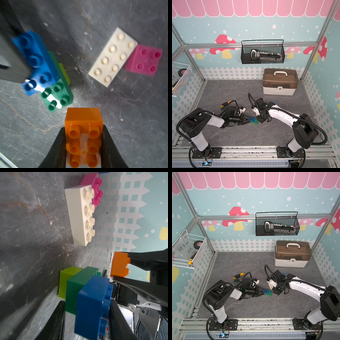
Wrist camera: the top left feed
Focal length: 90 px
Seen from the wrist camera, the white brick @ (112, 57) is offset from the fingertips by 40 millimetres to the right.
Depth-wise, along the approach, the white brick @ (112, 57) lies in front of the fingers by 59 millimetres.
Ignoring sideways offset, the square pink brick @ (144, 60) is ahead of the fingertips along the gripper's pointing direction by 58 millimetres.
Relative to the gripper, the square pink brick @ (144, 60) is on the right.
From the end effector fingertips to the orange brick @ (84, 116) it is 27 millimetres.
